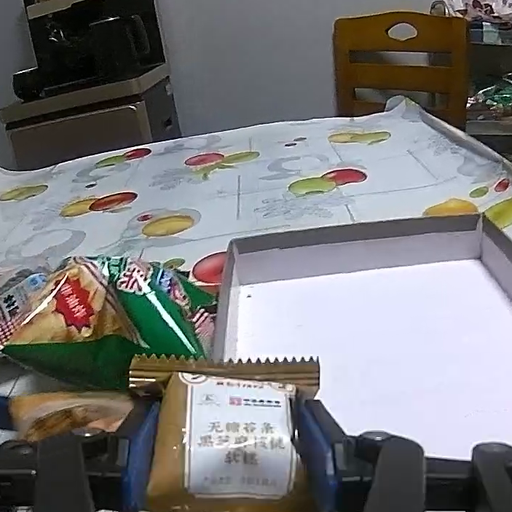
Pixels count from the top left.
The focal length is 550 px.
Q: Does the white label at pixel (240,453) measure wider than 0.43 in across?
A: Yes
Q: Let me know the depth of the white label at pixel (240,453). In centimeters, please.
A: 12.6
